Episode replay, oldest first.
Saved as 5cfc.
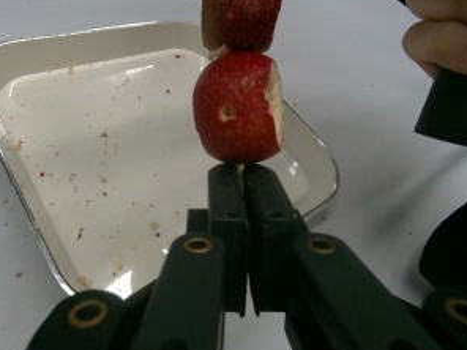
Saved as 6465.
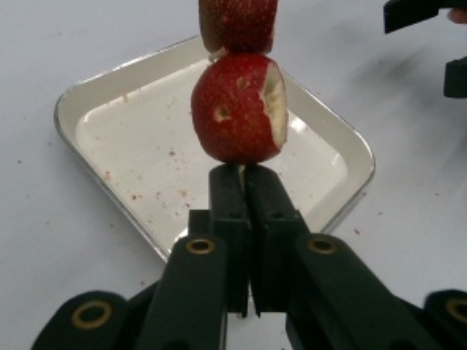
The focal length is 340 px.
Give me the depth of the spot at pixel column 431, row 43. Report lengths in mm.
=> About 366 millimetres
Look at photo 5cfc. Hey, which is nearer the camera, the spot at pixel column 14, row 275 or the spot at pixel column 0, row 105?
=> The spot at pixel column 14, row 275
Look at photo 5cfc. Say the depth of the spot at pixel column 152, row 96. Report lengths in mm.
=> About 194 millimetres
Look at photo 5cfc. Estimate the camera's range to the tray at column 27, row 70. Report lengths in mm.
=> About 171 millimetres
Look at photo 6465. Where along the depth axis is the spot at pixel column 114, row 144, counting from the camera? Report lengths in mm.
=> About 190 millimetres
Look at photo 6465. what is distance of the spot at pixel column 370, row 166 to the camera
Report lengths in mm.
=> About 216 millimetres
